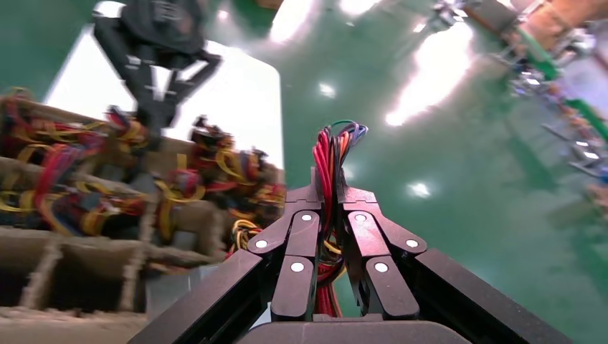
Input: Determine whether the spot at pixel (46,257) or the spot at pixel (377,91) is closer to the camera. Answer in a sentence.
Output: It looks like the spot at pixel (46,257) is nearer.
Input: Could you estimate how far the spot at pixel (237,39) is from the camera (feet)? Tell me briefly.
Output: Somewhere near 8.1 feet.
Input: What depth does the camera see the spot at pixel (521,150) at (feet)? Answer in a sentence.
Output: The depth is 14.5 feet.
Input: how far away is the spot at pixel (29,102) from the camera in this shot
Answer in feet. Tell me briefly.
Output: 1.3 feet.
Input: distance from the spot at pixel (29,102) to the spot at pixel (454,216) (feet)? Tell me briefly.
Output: About 9.5 feet.
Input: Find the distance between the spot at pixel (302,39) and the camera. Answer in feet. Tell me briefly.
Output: 9.8 feet, roughly.
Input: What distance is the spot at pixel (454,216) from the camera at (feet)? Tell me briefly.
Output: Depth: 8.9 feet.
